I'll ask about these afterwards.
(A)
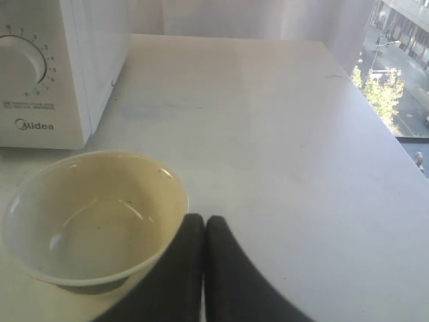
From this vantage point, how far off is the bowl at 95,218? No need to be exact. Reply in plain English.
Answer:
I'd say 32 centimeters.
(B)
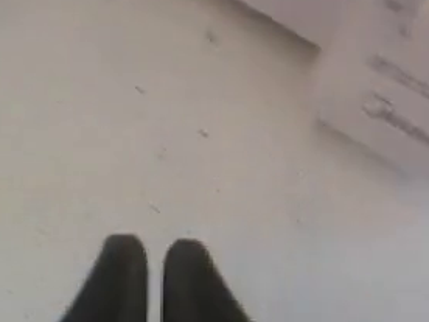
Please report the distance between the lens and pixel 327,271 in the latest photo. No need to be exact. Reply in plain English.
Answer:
Estimated at 31 centimeters.
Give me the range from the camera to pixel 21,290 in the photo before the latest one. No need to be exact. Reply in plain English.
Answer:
Looks like 27 centimeters.
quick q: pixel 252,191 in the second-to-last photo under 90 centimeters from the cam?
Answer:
Yes.
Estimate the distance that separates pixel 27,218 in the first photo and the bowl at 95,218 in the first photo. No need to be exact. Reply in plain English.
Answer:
About 6 centimeters.
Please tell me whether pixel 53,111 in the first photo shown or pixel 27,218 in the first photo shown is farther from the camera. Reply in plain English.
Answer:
pixel 53,111 in the first photo shown
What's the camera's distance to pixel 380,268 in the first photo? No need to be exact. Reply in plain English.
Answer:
Close to 30 centimeters.
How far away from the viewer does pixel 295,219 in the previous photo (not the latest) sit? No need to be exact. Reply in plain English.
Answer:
34 centimeters or so.
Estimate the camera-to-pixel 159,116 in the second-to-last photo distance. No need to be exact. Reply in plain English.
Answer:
The depth is 47 centimeters.
